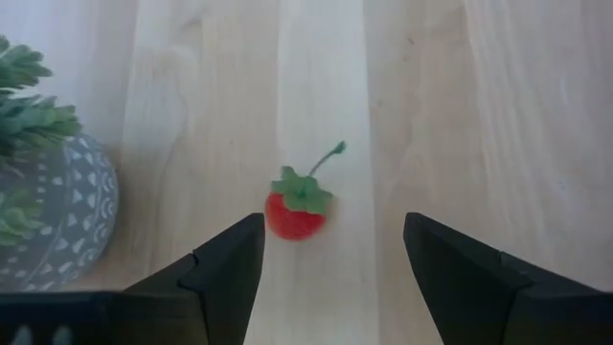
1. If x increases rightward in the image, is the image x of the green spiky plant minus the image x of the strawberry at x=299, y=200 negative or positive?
negative
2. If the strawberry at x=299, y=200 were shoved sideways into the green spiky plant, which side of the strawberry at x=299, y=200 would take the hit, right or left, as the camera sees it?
left
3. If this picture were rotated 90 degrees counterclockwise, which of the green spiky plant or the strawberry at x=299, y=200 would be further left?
the green spiky plant
